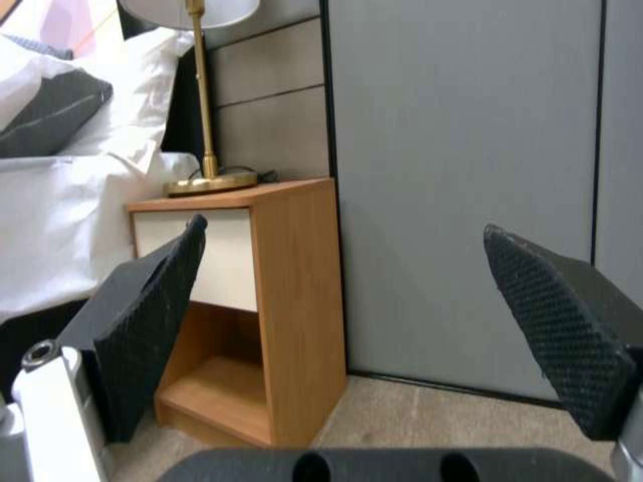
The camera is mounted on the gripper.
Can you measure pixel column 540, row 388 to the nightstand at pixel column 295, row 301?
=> Around 590mm.
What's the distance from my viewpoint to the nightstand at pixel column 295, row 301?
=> 667mm.
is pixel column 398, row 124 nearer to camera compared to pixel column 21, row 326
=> no
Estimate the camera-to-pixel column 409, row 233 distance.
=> That's 808mm.
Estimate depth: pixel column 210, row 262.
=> That's 620mm.
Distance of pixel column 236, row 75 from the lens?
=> 927mm, roughly.
